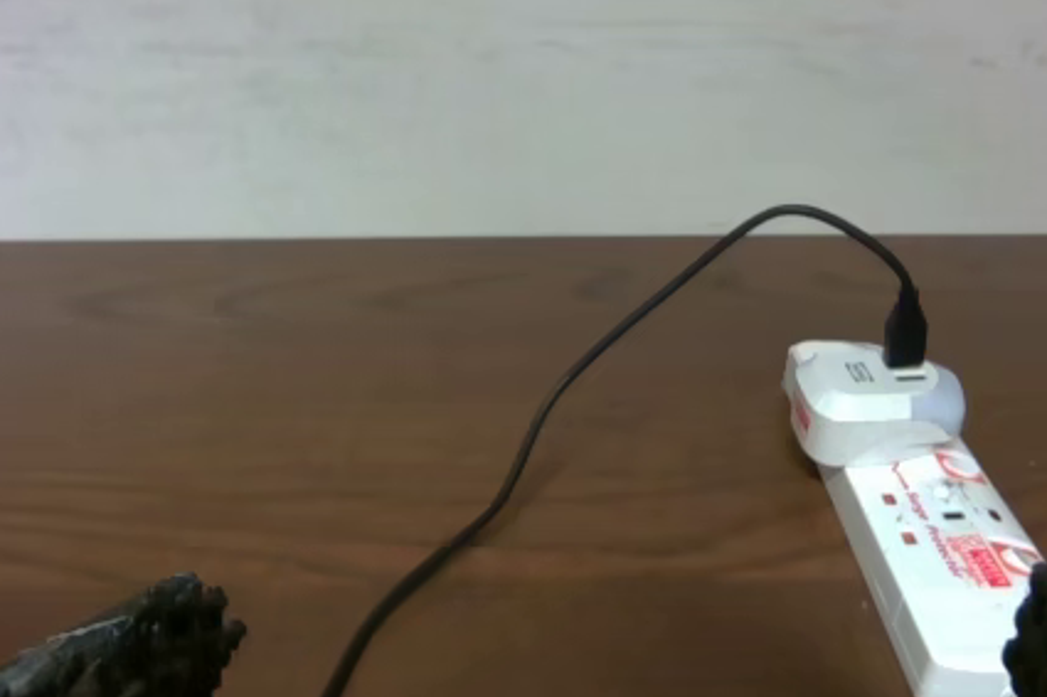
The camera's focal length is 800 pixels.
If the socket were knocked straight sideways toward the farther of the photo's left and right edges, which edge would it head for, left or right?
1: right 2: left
2
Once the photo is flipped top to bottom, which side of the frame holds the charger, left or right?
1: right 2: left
1
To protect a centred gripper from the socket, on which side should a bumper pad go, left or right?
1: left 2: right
2
